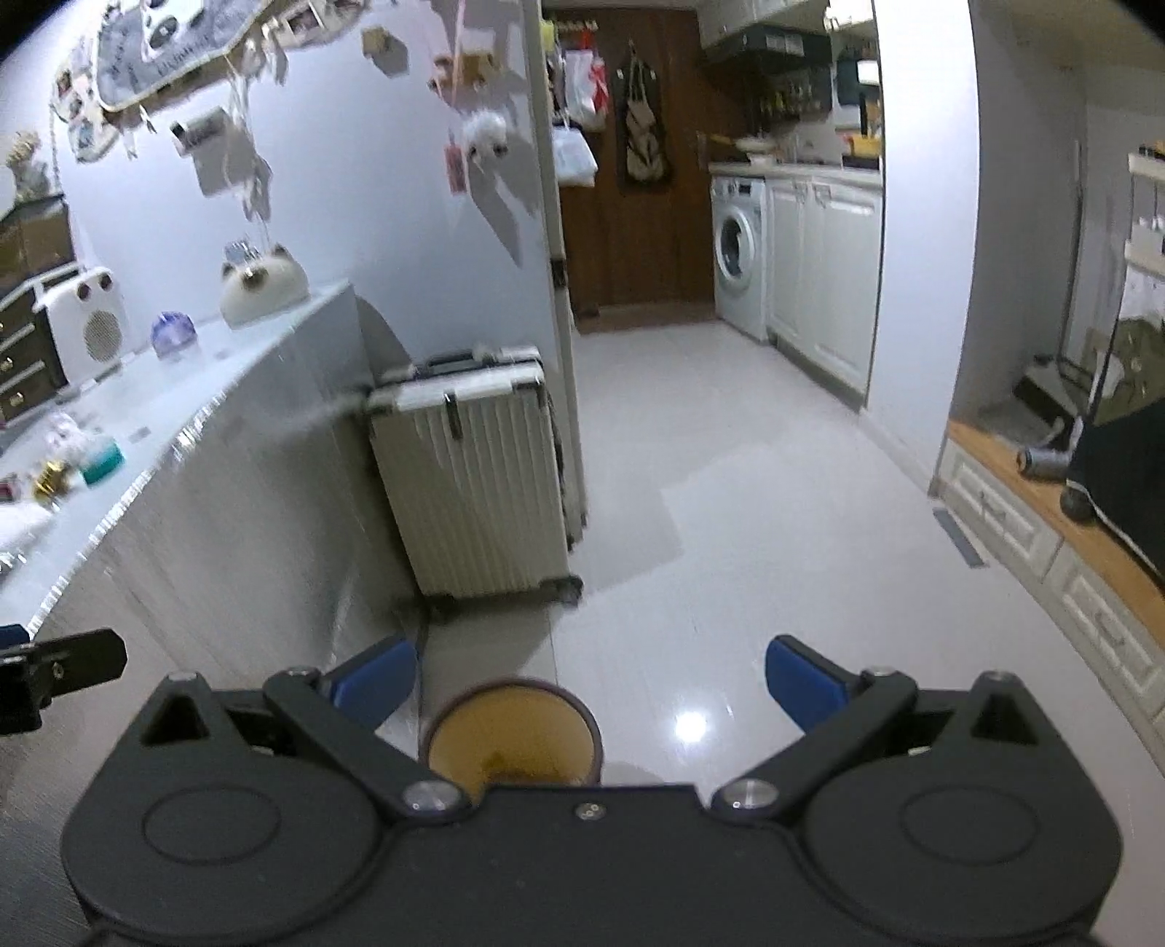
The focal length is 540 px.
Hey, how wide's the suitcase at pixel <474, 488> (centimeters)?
roughly 34.4 cm
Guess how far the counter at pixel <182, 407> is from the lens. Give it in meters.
I'd say 0.443 m.
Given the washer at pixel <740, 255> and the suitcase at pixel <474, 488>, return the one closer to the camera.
The suitcase sits closer.
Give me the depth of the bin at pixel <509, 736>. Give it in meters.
Its depth is about 0.783 m.
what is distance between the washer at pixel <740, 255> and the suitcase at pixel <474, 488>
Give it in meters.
~2.087 m
